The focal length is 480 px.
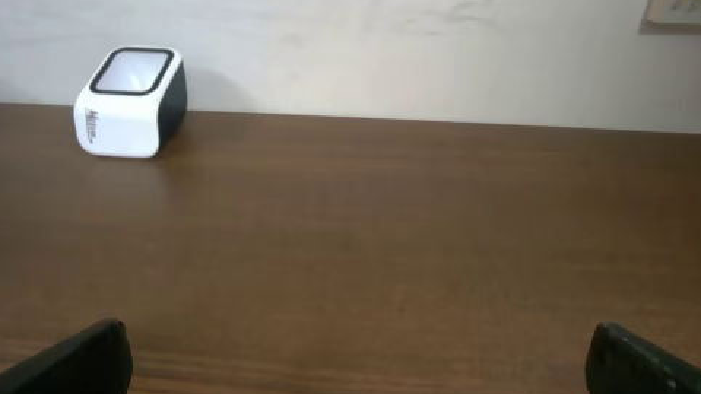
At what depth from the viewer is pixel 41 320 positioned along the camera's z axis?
319 mm

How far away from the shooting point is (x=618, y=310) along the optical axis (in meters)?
0.344

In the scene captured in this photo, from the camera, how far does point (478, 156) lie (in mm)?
541

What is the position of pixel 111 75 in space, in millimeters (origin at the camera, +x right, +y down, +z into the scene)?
(-266, -136, 523)

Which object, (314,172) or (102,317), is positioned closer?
(102,317)

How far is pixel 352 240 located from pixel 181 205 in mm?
164

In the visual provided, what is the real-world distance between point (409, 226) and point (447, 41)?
279 millimetres

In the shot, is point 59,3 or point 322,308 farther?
point 59,3

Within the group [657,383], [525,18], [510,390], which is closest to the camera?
[657,383]

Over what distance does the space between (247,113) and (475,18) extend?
313mm

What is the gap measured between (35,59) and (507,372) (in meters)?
0.654

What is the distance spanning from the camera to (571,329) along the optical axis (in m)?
0.328

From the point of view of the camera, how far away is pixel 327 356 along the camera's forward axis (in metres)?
0.303

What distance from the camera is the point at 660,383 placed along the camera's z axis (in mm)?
73

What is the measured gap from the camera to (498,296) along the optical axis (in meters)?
0.351

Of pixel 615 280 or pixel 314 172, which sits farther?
pixel 314 172

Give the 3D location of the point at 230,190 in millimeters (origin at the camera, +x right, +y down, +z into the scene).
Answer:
(-117, -7, 462)

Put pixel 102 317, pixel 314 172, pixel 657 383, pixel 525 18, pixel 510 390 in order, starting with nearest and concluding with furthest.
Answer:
pixel 657 383 < pixel 510 390 < pixel 102 317 < pixel 314 172 < pixel 525 18

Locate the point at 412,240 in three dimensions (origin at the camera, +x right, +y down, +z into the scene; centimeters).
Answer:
(5.3, 3.6, 40.6)

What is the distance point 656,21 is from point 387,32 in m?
0.330

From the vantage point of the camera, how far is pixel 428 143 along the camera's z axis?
56.6cm

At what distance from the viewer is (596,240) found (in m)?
0.416

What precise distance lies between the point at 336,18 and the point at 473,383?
1.446ft
